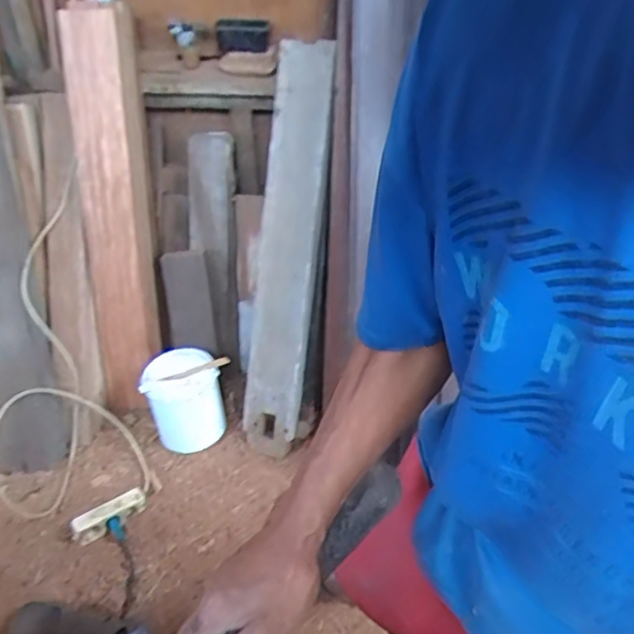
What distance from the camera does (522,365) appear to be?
1.006 feet

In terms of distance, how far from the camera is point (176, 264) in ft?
5.163

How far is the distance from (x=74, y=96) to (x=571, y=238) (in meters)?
1.735

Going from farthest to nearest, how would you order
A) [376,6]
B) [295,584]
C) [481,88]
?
[376,6] > [295,584] > [481,88]

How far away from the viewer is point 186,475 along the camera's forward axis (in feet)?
4.739

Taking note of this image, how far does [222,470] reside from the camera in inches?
58.05

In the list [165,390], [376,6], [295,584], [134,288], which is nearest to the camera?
[295,584]

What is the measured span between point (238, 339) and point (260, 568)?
4.375 feet

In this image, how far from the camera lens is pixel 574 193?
23.7 cm

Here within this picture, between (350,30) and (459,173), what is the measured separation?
3.368 ft

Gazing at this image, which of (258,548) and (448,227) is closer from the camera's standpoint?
(448,227)

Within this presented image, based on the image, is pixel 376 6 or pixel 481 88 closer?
pixel 481 88

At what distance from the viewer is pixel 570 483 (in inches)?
11.94

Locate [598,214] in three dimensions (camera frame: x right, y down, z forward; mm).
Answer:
(111, -41, 234)

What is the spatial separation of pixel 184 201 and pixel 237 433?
707 mm

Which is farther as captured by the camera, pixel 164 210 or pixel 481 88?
pixel 164 210

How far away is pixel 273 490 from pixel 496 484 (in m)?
1.141

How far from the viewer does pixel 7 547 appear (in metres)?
1.296

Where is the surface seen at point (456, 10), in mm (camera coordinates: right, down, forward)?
(60, -133, 257)

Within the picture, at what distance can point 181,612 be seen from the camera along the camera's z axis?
3.949ft

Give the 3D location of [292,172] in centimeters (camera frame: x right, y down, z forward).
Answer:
(-5.9, -34.9, 143.0)

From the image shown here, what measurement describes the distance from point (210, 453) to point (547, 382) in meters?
1.314

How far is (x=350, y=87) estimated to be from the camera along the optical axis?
1194 millimetres
